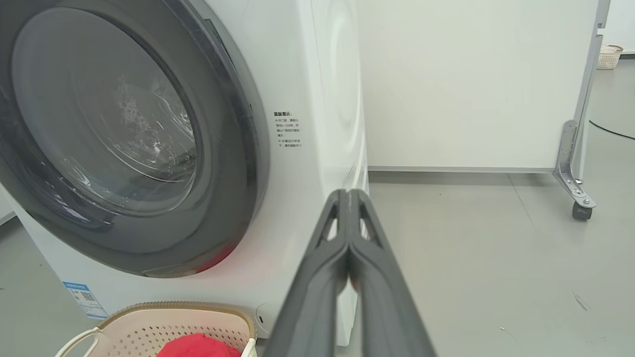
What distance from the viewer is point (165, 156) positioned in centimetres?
47.7

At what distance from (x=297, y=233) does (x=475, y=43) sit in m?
0.662

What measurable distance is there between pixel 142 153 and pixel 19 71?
18.0cm

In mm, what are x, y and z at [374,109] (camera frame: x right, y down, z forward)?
(161, -200, 916)

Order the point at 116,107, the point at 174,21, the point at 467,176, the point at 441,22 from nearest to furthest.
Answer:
the point at 174,21, the point at 116,107, the point at 441,22, the point at 467,176

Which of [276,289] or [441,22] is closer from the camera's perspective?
[276,289]

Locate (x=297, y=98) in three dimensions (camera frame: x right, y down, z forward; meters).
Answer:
(-0.025, -0.093, 0.377)

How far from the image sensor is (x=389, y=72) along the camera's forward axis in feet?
2.826

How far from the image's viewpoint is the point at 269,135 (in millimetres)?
406

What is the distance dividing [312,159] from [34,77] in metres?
0.399

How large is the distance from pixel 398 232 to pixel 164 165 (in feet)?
2.057

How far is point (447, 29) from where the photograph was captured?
0.778m

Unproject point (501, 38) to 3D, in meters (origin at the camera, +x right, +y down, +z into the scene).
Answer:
(0.442, -0.338, 0.750)

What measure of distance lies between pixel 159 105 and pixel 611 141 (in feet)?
4.901

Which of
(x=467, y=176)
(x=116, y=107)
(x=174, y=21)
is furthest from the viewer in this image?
(x=467, y=176)

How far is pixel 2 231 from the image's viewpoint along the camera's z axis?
48.81 inches

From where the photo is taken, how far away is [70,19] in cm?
37.4

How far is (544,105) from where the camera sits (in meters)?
0.783

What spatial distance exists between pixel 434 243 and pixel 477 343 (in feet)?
0.989

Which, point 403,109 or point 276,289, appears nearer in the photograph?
point 276,289

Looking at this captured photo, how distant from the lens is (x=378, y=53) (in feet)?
2.781

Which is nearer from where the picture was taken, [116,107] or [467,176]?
[116,107]

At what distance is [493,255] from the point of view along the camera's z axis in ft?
2.382
